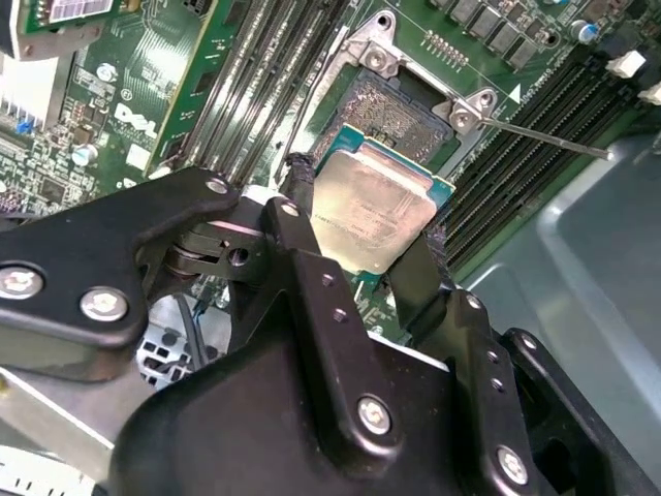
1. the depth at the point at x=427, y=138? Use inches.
7.5 in
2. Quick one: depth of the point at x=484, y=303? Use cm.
21.7 cm
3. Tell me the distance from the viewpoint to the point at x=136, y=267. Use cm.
7.2 cm
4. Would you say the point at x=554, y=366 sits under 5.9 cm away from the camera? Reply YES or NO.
NO
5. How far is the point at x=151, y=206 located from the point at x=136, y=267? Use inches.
0.7 in
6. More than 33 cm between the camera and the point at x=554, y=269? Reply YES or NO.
NO
